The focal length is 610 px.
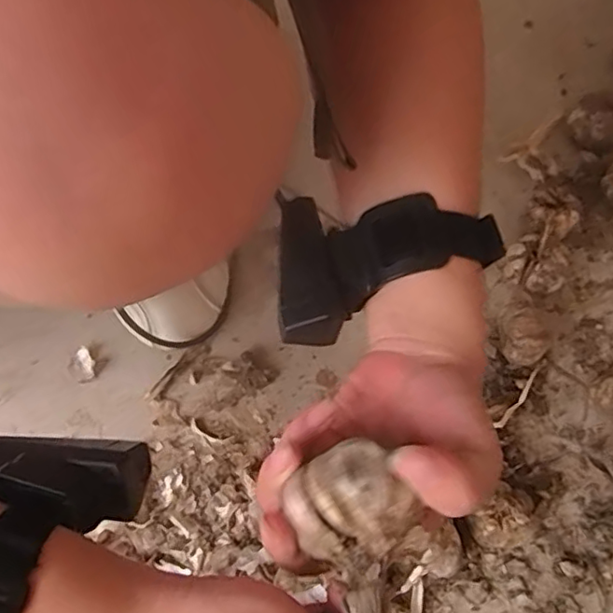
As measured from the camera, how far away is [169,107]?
0.158 meters

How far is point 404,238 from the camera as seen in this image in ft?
0.936

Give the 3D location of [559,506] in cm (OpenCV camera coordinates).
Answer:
(18.8, 14.9, 42.9)

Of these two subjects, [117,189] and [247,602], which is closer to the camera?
[117,189]

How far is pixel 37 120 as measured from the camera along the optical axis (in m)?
0.141

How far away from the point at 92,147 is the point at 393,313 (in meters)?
0.168

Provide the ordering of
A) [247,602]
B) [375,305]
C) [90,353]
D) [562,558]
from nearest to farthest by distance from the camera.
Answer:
[247,602] → [375,305] → [562,558] → [90,353]

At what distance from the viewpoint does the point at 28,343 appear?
1.664ft

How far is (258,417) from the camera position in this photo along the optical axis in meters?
0.472

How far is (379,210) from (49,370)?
0.338 m

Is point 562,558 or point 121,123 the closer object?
point 121,123

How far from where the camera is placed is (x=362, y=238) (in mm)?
293

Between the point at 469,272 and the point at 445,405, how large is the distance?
7.3 cm

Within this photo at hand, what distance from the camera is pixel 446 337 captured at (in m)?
0.268

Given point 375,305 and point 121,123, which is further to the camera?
point 375,305

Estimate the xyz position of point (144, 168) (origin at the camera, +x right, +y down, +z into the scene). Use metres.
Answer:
(-0.040, -0.033, 0.158)

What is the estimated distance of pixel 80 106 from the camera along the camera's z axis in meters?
0.145

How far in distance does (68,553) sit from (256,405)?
263 millimetres

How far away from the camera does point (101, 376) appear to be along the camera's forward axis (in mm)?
496

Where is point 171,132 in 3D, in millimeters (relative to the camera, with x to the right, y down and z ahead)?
(-33, -42, 160)

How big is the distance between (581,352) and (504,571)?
0.620 feet

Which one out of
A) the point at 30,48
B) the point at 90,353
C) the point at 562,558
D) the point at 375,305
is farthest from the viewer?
the point at 90,353
